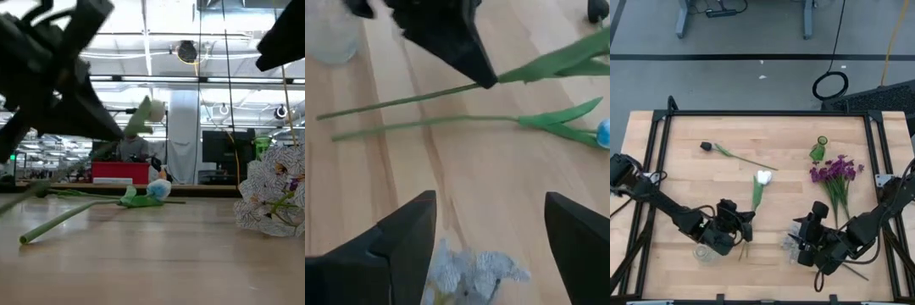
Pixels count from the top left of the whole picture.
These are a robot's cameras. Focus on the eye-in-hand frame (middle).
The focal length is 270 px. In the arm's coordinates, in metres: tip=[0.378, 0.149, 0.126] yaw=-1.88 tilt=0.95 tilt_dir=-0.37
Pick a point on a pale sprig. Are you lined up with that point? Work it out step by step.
Pale sprig: at (470, 270)
Going straight down, the gripper lands at: (471, 258)
Gap right in the picture ≈ 0.000 m
Gap up in the picture ≈ -0.009 m
Picture right, in the arm's axes = (cos(yaw), sin(yaw)) = (cos(-1.88), sin(-1.88)) = (-0.304, -0.953)
Picture up, in the arm's axes = (-sin(yaw), cos(yaw)) = (0.953, -0.304)
Move = gap right · picture right + gap up · picture up = 0.000 · (-0.304, -0.953) + (-0.009) · (0.953, -0.304) = (-0.009, 0.003) m
Goal = tip + move = (0.378, 0.149) + (-0.009, 0.003) = (0.369, 0.152) m
Length of the move = √((-0.009)² + 0.003²) = 0.009 m
Lined up (within 0.02 m)? 0.009 < 0.02, so yes
